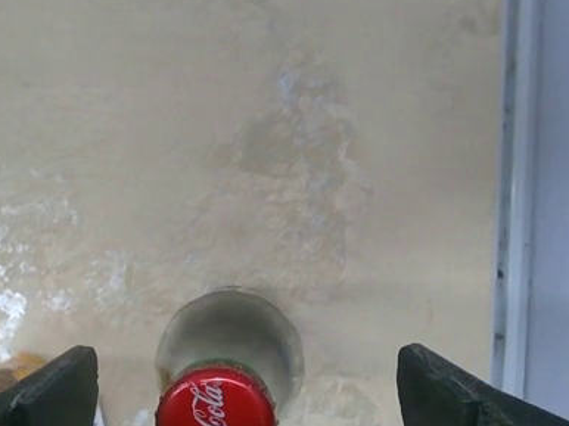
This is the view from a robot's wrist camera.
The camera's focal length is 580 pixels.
[INFO] the cola bottle at [215, 425] depth estimate: 12.8 centimeters
[INFO] the cola bottle at [215, 425] sideways correction: Left by 0.7 centimeters
